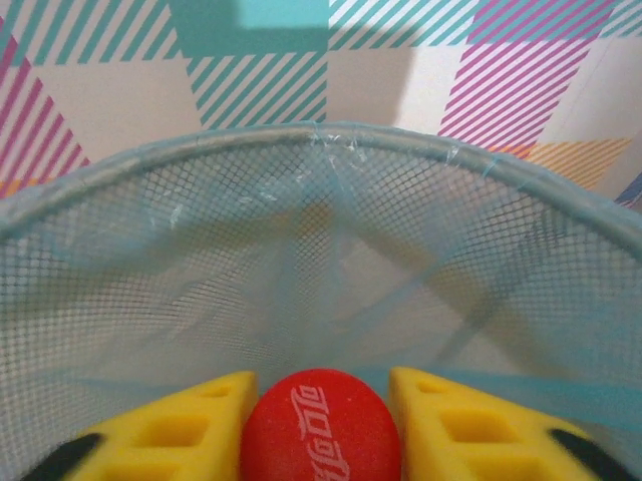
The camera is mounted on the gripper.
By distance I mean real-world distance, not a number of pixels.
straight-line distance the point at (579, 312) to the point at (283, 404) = 12 cm
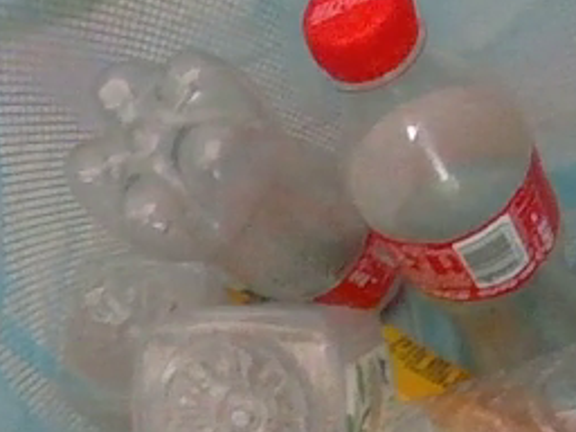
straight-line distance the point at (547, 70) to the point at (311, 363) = 15 cm
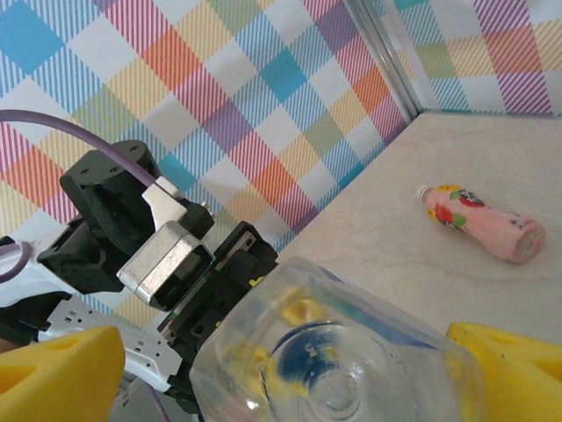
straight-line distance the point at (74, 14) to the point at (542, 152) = 85 cm
